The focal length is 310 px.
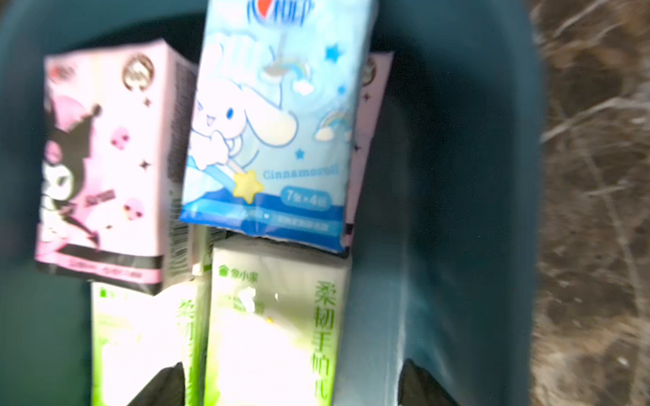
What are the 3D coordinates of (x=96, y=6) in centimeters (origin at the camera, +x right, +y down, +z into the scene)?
(-7.8, -6.2, 9.7)

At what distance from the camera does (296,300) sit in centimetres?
11.7

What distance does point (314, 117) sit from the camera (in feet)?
0.291

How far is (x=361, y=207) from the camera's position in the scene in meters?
0.147

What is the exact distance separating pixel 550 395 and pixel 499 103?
124mm

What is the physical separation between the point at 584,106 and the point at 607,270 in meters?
0.064

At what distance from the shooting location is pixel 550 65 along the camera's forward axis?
14.4 cm

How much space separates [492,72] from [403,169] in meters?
0.055

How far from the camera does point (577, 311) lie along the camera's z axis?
0.145 meters

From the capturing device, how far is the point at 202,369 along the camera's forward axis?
127 millimetres

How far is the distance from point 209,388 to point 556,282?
15.0 cm

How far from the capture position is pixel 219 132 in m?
0.092

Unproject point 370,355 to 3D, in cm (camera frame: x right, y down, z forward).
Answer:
(2.0, 6.5, 14.9)

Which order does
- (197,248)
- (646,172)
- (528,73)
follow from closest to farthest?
(528,73) < (197,248) < (646,172)

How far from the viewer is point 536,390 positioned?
0.483 feet

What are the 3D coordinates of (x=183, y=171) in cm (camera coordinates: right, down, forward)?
(-4.7, -1.0, 9.9)

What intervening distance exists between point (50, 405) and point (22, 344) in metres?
0.027

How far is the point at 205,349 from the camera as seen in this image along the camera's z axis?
0.417 ft

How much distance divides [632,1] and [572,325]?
0.411ft

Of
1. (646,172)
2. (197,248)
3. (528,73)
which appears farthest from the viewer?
(646,172)

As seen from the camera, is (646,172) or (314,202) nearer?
(314,202)

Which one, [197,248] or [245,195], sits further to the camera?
[197,248]
